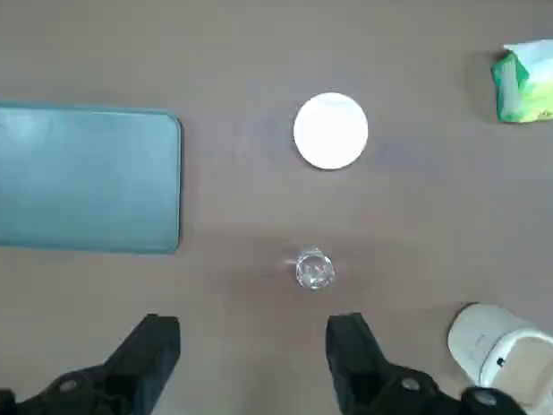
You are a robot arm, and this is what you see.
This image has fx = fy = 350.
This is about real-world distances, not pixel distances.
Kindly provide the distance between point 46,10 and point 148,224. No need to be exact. approximately 391 mm
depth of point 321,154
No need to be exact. approximately 571 mm
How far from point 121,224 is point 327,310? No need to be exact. approximately 405 mm
